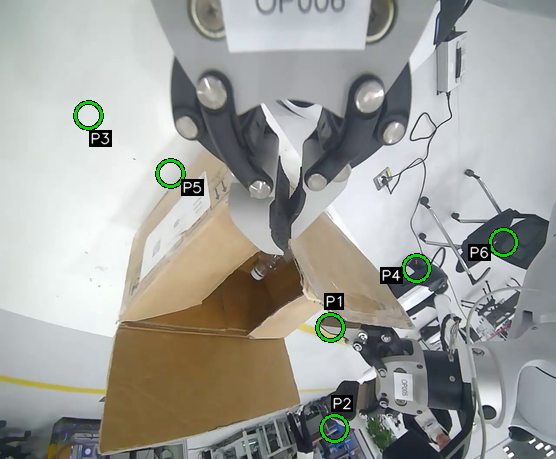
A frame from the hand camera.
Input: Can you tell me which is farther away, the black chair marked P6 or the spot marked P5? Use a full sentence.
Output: Between the spot marked P5 and the black chair marked P6, the one that lies farther from the camera is the black chair marked P6.
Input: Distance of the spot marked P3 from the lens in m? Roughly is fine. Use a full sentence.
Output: The distance between the lens and the spot marked P3 is 0.2 m.
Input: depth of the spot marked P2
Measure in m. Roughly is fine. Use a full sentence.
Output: The camera's distance to the spot marked P2 comes out to 4.4 m.
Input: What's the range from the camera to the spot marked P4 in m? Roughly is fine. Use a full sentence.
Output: The distance between the lens and the spot marked P4 is 2.1 m.
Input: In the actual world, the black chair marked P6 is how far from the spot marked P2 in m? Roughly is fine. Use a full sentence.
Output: A straight line from the black chair marked P6 to the spot marked P2 would be 5.3 m long.
